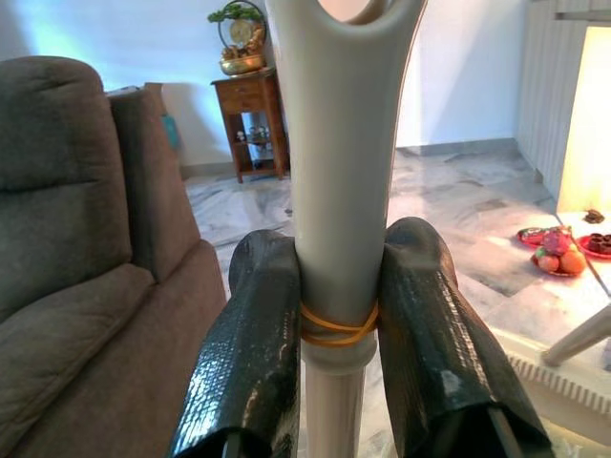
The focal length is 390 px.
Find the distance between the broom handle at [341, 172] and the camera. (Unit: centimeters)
The depth is 7.1 cm.
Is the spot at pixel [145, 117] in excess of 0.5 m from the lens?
yep
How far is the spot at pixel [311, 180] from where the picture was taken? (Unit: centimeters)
Roughly 7.4 cm.
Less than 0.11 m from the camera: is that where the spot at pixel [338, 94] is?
yep
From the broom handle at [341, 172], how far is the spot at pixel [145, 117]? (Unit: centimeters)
It's about 86.2 cm.
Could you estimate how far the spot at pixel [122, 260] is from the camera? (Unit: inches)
The depth is 31.1 in.
